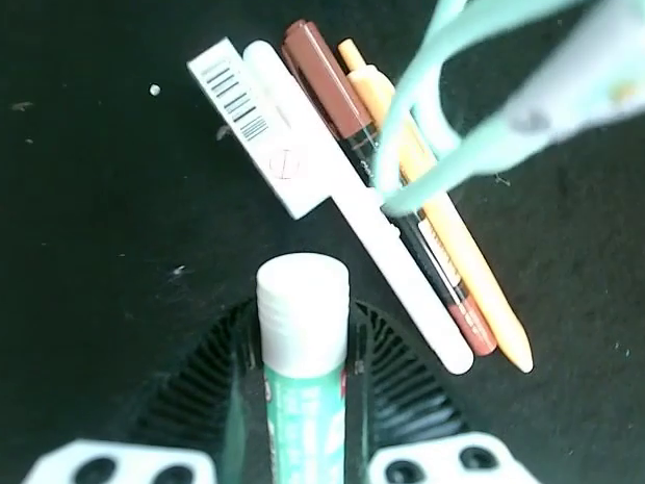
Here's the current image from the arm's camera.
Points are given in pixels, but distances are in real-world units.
The distance separating the spot at (504, 411) and the spot at (150, 90) is roughly 207 millimeters.
A straight line from the spot at (320, 76) to the spot at (410, 13) would be 57 millimeters long.
From where the picture was taken, the spot at (506, 311) is about 196 millimeters away.
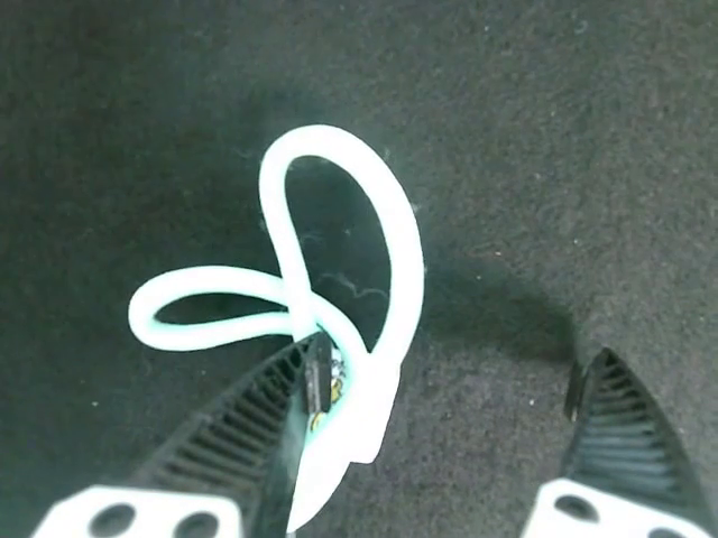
The distance separating the spot at (629, 466) and the spot at (659, 225) is roughly 80 millimeters.
A straight line from the spot at (429, 76) to the spot at (671, 138) would be 66 millimeters long.
From where the picture was taken, the spot at (695, 344) is about 142 millimeters away.
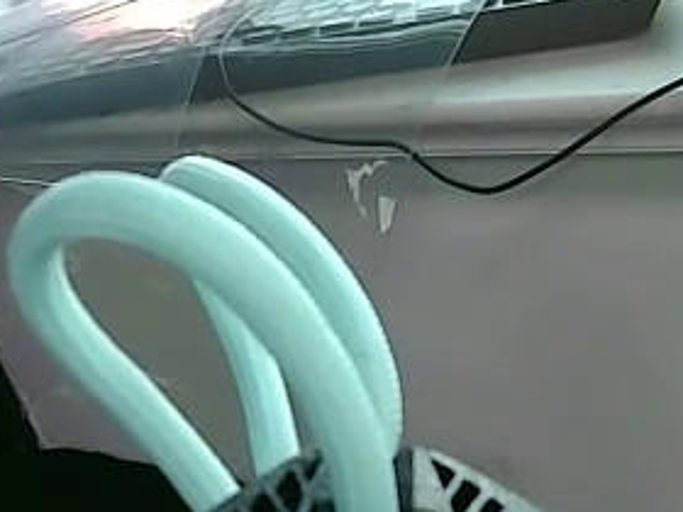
The distance separating the spot at (574, 240) and the spot at (672, 315) is roughly 53 millimeters.
A straight line from the spot at (174, 18) to the spot at (306, 359) would be 433 millimeters long.
From where the picture was taken, the spot at (615, 354) is about 489 millimeters away.
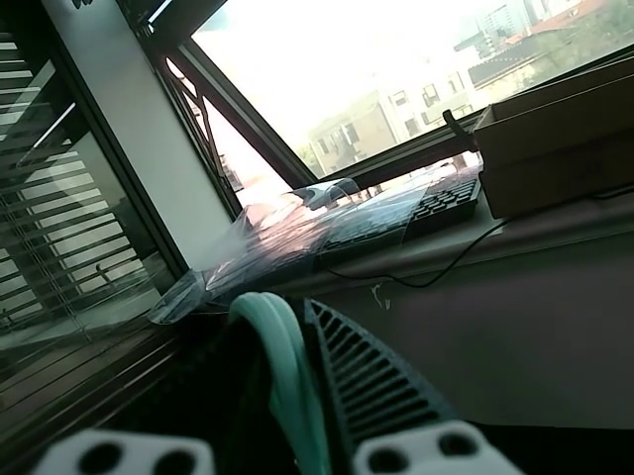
The distance separating the spot at (377, 170) and the spot at (604, 316) is roughly 494 millimeters.
A straight line from the spot at (360, 415) to the spot at (288, 72) would be 836 millimeters long.
From where the picture was taken, the spot at (288, 72) is about 850 millimeters away.
